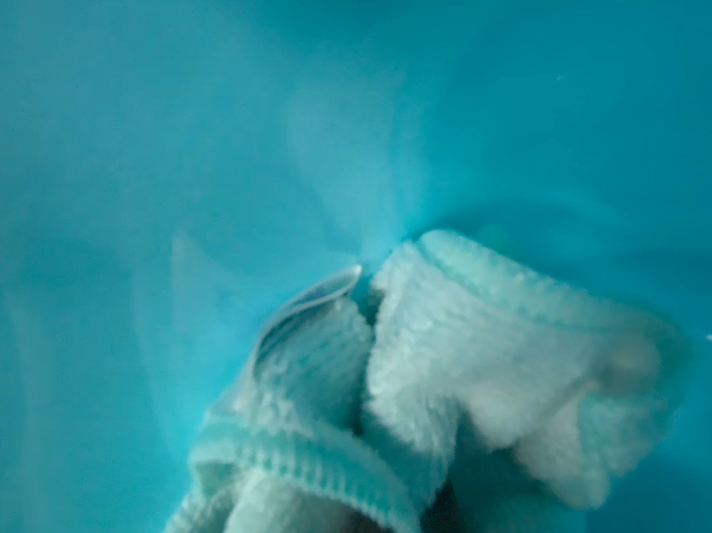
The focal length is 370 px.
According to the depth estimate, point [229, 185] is three inches from the camera.
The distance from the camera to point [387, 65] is three inches.
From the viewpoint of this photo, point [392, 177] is three inches away.
